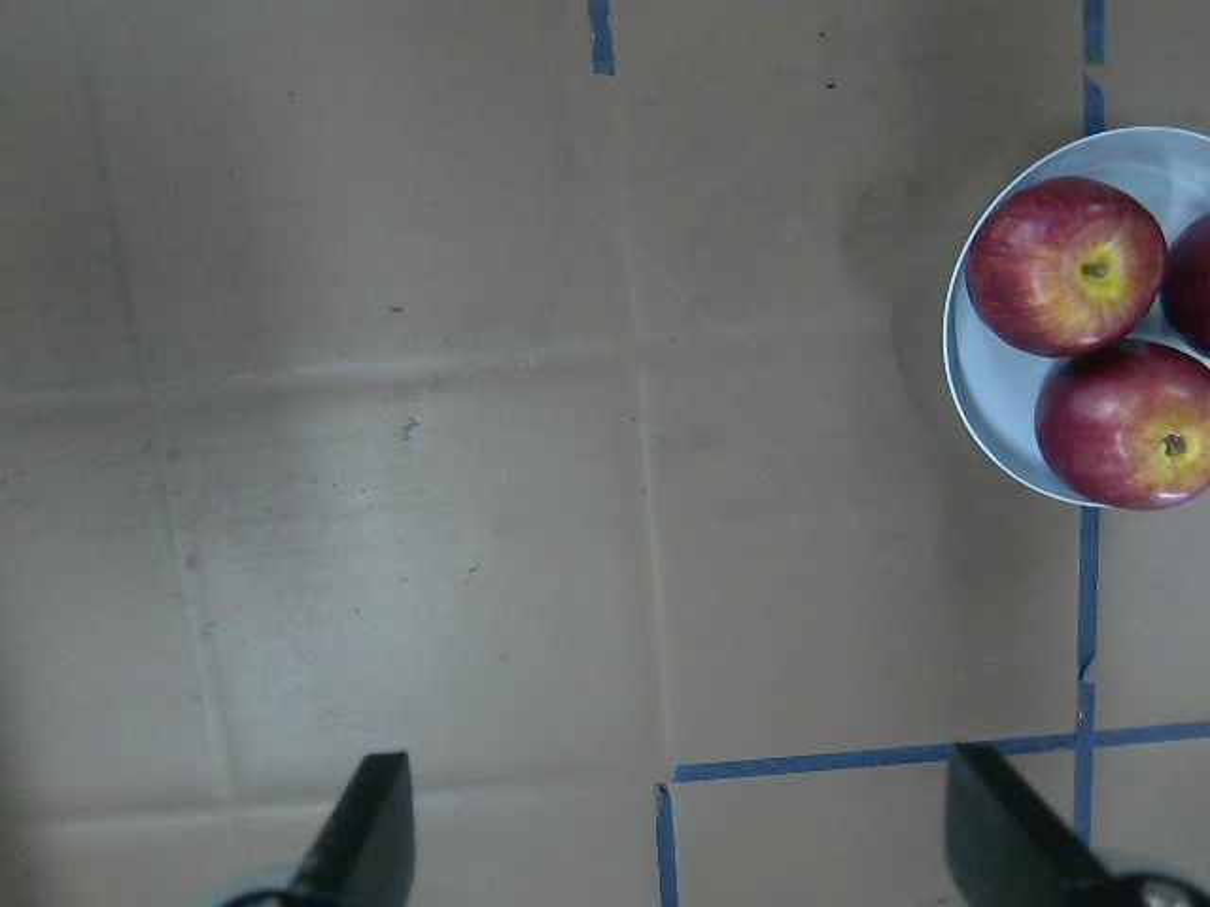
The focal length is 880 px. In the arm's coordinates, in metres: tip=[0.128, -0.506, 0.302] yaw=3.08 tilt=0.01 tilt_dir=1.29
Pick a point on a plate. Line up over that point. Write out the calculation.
Plate: pixel (1158, 165)
Going straight down, the gripper lands at: (634, 493)
Gap right in the picture ≈ 0.257 m
Gap up in the picture ≈ 0.157 m
Picture right, in the arm's axes = (cos(yaw), sin(yaw)) = (cos(3.08), sin(3.08)) = (-0.998, 0.062)
Picture up, in the arm's axes = (-sin(yaw), cos(yaw)) = (-0.062, -0.998)
Move = gap right × picture right + gap up × picture up = 0.257 × (-0.998, 0.062) + 0.157 × (-0.062, -0.998) = (-0.266, -0.141) m
Goal = tip + move = (0.128, -0.506) + (-0.266, -0.141) = (-0.138, -0.647) m
Length of the move = √((-0.266)² + (-0.141)²) = 0.301 m
Lined up already (within 0.02 m)? 0.301 ≥ 0.02, so no
